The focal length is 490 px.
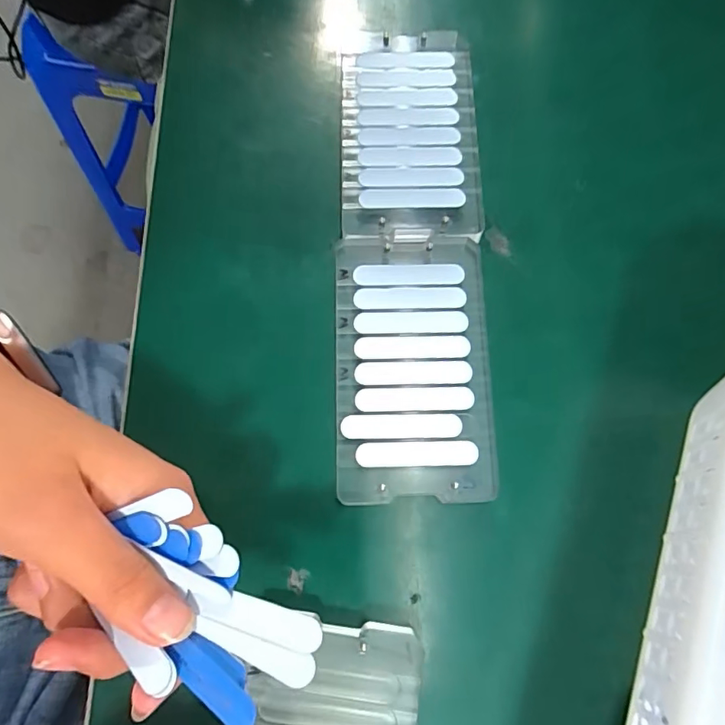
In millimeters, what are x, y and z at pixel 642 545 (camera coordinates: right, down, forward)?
(117, 77, 199)

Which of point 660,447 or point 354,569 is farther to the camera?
point 660,447

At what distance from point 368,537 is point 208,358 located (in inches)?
4.34

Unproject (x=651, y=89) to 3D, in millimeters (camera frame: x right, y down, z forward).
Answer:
(163, -153, 284)

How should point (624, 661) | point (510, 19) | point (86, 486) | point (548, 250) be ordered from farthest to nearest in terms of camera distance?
point (510, 19)
point (548, 250)
point (624, 661)
point (86, 486)

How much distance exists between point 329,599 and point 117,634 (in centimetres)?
7.9

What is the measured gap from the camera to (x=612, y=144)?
0.272 metres

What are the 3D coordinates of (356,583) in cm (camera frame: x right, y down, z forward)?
(-0.2, 9.2, 20.0)

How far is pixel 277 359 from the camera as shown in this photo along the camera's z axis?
9.12 inches

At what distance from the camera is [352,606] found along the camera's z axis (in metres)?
0.196

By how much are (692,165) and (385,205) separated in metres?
0.166

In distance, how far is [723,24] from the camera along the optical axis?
0.301 m

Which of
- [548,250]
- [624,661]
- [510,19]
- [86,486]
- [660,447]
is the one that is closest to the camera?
[86,486]

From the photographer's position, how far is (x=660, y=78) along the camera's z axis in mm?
286

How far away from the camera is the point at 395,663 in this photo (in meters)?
0.179

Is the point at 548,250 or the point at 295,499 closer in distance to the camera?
the point at 295,499

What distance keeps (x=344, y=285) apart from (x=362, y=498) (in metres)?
0.096

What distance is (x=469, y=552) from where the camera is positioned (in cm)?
20.2

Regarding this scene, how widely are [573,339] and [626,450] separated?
5.7 centimetres

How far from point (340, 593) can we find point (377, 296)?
0.130m

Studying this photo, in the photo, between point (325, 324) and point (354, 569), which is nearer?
point (354, 569)

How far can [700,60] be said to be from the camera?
0.944ft

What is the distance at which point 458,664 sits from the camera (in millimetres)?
188
